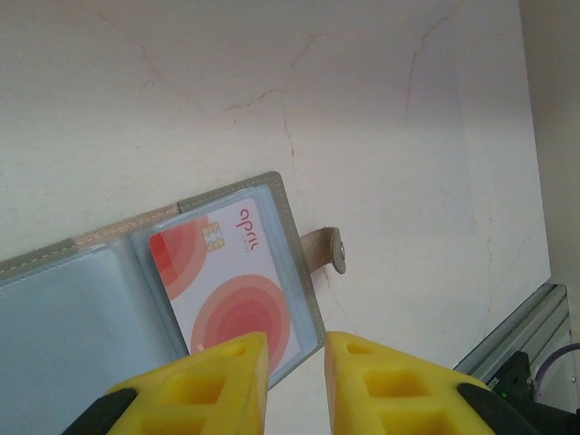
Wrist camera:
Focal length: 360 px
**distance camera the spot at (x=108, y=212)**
~14.0cm

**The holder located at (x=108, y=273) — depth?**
~13.1cm

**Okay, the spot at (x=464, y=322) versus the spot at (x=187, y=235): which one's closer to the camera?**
the spot at (x=187, y=235)

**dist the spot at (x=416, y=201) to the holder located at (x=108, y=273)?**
~22.8cm

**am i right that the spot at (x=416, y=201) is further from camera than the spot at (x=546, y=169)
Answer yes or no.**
no

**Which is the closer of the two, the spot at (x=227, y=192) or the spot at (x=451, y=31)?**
the spot at (x=227, y=192)

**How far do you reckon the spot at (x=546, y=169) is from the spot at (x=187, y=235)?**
~58.5cm

